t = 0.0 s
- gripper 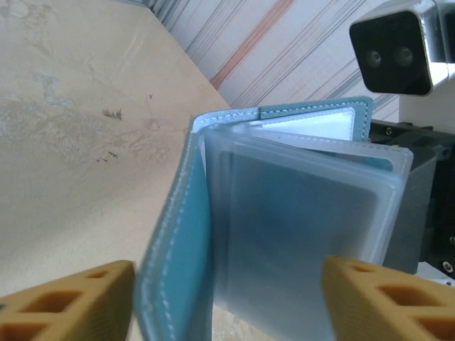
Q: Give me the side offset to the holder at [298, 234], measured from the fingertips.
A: About 2.6 centimeters to the right, I think.
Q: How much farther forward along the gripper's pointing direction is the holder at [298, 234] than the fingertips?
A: Estimated 1.0 centimeters.
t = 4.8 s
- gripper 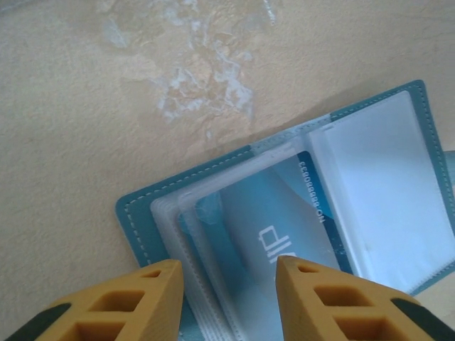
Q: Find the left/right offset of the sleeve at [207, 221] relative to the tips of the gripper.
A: 0.7 centimeters to the left, approximately.
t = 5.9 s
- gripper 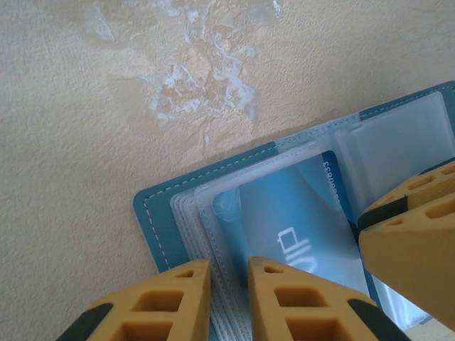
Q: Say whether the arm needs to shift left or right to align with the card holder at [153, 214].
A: The answer is left.
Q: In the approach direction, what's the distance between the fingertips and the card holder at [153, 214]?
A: The card holder at [153, 214] is 0.8 centimeters ahead.
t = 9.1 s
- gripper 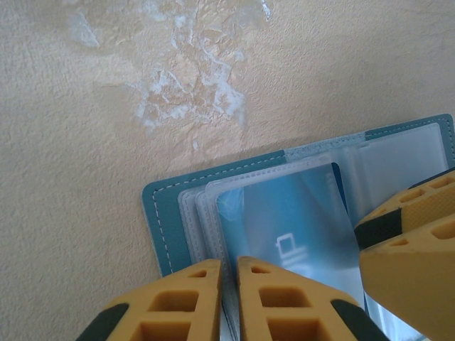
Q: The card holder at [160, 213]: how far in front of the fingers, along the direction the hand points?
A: The card holder at [160, 213]: 0.8 centimeters.
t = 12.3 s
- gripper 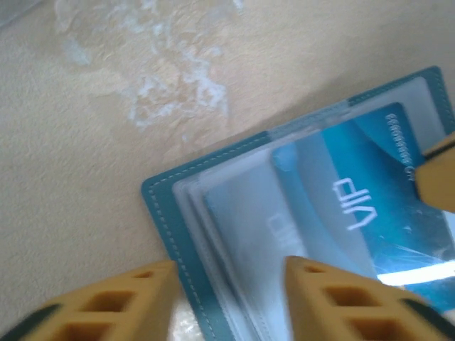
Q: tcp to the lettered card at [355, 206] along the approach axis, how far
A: 2.5 centimeters forward.
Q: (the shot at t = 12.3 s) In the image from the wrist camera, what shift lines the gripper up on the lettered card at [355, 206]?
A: Translate 5.2 centimeters to the right and 0.9 centimeters up.
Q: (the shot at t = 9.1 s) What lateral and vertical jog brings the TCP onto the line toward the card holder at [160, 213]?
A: 2.3 centimeters to the left and 1.7 centimeters up in the tool frame.
